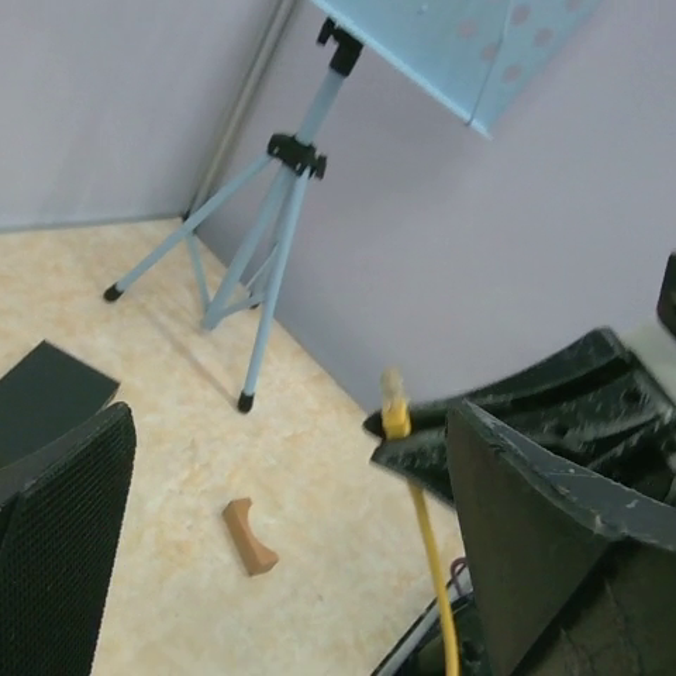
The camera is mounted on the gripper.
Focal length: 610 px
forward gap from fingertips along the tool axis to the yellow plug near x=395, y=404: 7 centimeters
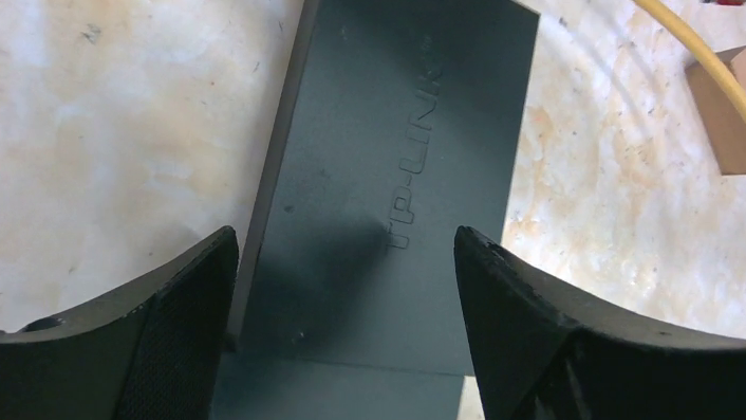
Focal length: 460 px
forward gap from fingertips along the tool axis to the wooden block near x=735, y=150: 11 centimeters
